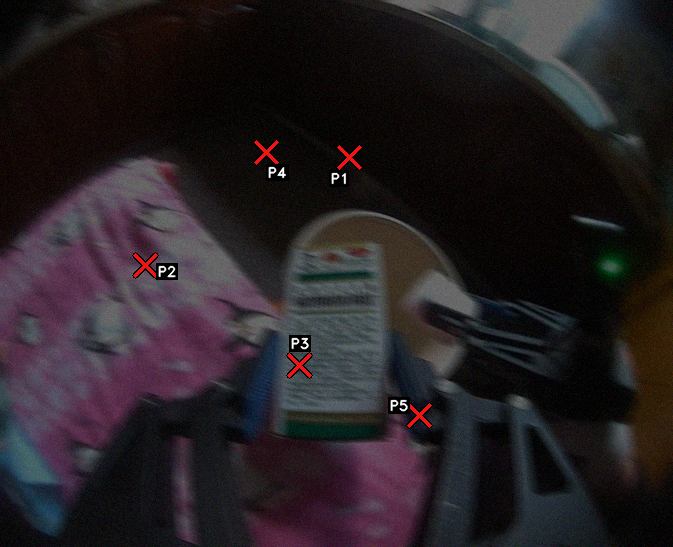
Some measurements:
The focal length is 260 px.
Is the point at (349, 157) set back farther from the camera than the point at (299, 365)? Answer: yep
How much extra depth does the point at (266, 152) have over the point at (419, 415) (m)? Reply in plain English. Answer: Depth-wise, the point at (266, 152) exceeds the point at (419, 415) by 0.997 m.
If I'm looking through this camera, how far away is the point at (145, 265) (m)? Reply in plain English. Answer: The scene depth at the point at (145, 265) is 0.171 m.
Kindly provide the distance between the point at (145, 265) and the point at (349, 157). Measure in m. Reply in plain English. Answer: The 3D distance between the point at (145, 265) and the point at (349, 157) comes to 1.059 m.
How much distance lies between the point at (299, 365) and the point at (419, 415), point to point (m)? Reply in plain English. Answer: In the real scene, the point at (299, 365) and the point at (419, 415) are separated by 0.058 m, point to point.
